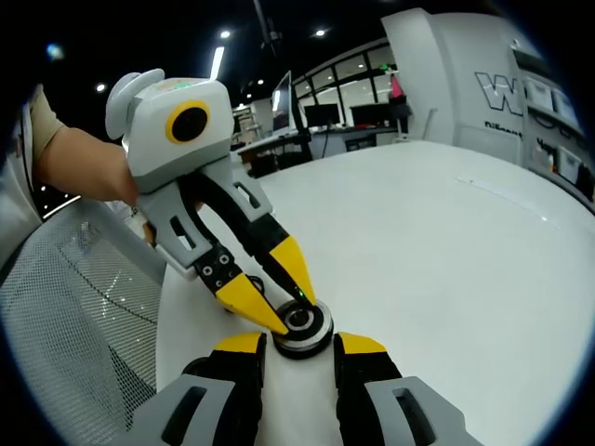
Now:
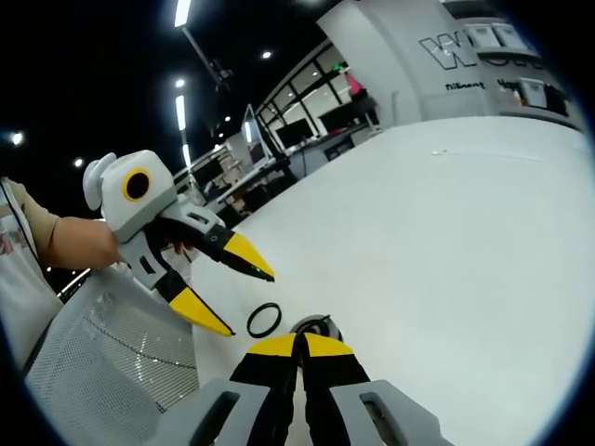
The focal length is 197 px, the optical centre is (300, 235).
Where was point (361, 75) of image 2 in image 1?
[406, 82]
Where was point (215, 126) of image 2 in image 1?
[247, 84]
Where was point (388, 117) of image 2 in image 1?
[418, 130]
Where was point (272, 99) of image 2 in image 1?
[311, 77]
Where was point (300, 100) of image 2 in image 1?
[338, 86]
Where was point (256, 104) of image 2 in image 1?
[293, 76]
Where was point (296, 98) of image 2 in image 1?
[334, 83]
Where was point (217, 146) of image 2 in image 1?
[241, 105]
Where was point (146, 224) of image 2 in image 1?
moved
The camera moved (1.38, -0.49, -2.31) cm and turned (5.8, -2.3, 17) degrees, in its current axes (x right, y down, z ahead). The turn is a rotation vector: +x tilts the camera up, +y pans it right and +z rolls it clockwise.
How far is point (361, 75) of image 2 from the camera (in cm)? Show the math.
In image 1: (406, 82)
Lens distortion: too large to triangulate
Depth ~ 153.7 cm
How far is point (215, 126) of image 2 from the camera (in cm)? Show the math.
In image 1: (247, 84)
Lens distortion: too large to triangulate
Depth ~ 77.6 cm
